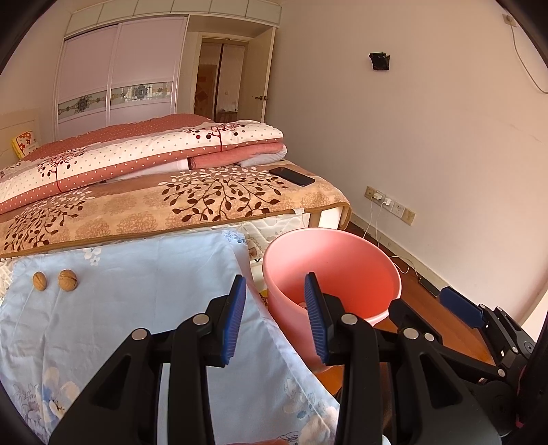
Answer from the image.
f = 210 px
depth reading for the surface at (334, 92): 57.8 inches.
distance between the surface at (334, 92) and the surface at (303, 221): 56.4 inches.
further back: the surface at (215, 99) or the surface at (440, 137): The surface at (215, 99).
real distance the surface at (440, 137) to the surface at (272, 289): 49.9 inches.
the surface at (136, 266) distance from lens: 11.6 inches.
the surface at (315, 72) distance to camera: 62.0 inches.
